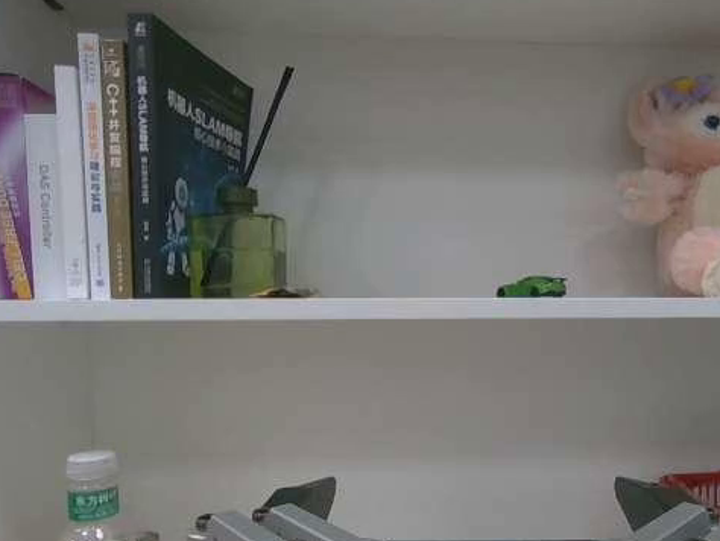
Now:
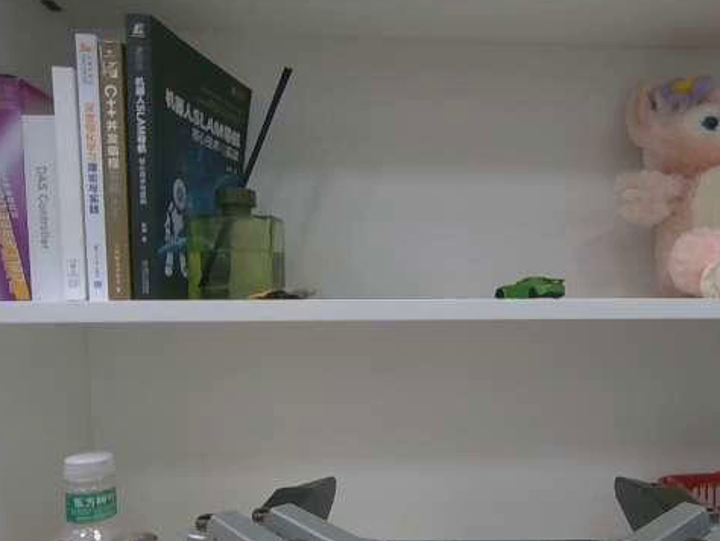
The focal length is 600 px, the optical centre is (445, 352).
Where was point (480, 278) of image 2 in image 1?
[481, 277]
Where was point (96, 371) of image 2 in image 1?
[97, 370]
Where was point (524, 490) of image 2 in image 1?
[525, 489]
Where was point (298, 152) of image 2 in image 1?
[299, 151]
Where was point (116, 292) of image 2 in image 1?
[118, 291]
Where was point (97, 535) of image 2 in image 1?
[100, 534]
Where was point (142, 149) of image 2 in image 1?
[143, 148]
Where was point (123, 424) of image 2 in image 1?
[125, 423]
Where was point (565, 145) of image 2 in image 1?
[567, 144]
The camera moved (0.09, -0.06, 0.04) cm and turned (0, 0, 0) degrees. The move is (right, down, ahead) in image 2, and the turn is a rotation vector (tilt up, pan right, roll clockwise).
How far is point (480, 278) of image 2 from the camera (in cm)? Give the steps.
Same point in image 1: (481, 277)
Lens distortion: small
Without the rotation = (481, 277) rotated by (0, 0, 0) degrees = (481, 277)
Shift in x = 481 - 480 = 1 px, too small to triangulate
Depth ≈ 76.9 cm
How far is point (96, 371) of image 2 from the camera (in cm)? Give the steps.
Same point in image 1: (97, 370)
Lens distortion: small
Without the rotation = (97, 370) rotated by (0, 0, 0) degrees = (97, 370)
Shift in x = 97 - 96 = 1 px, too small to triangulate
Depth ≈ 74.1 cm
